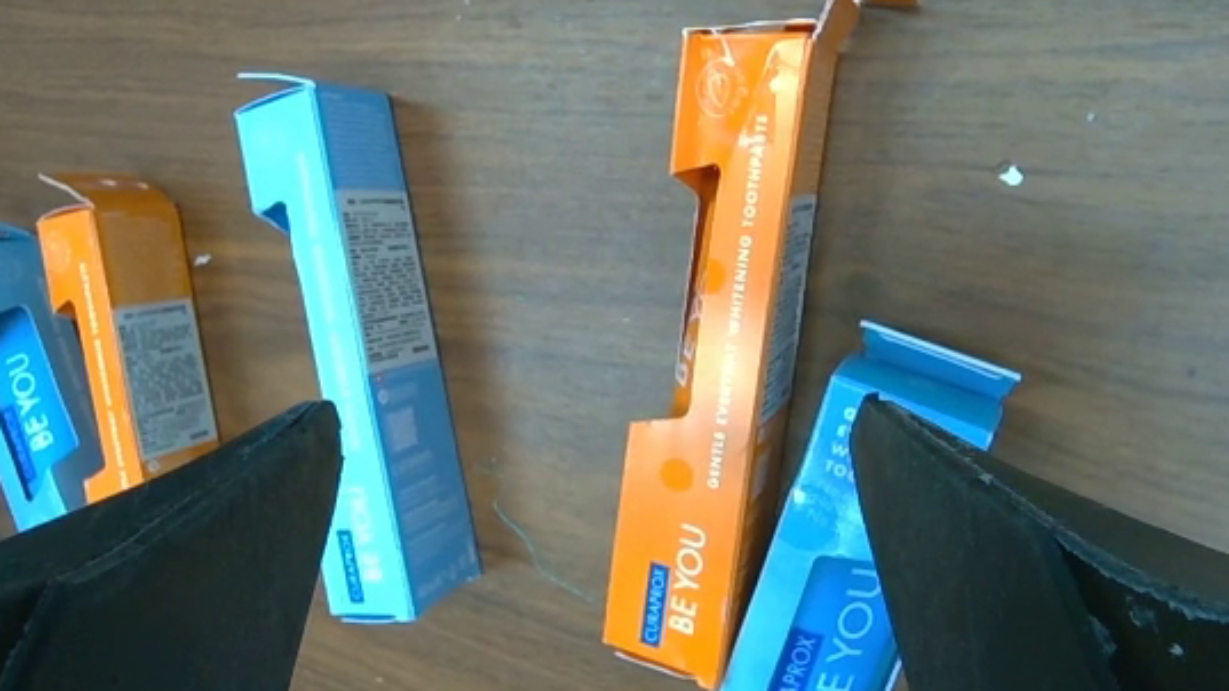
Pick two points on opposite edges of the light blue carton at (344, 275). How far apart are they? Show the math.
Physical size ≈ 15.9 cm
Endpoints: (307, 80), (411, 619)
Size in pixels = √((411 - 307)² + (619 - 80)²) = 549 px
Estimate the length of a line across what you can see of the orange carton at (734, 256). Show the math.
Physical size ≈ 16.0 cm
Endpoints: (626, 656), (798, 22)
Size in pixels = √((798 - 626)² + (656 - 22)²) = 657 px
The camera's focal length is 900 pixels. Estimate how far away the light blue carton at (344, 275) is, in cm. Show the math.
Depth = focal length · physical size / size in pixels = 900 · 15.9 / 549 = 26.1 cm
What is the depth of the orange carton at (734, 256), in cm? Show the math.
Depth = focal length · physical size / size in pixels = 900 · 16.0 / 657 = 21.9 cm
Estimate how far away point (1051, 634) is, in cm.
8.3
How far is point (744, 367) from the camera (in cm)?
20.7
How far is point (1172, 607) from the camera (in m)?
0.065
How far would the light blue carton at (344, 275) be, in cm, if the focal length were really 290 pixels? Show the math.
Depth = focal length · physical size / size in pixels = 290 · 15.9 / 549 = 8.4 cm
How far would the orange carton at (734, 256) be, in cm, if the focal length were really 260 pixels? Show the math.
Depth = focal length · physical size / size in pixels = 260 · 16.0 / 657 = 6.3 cm
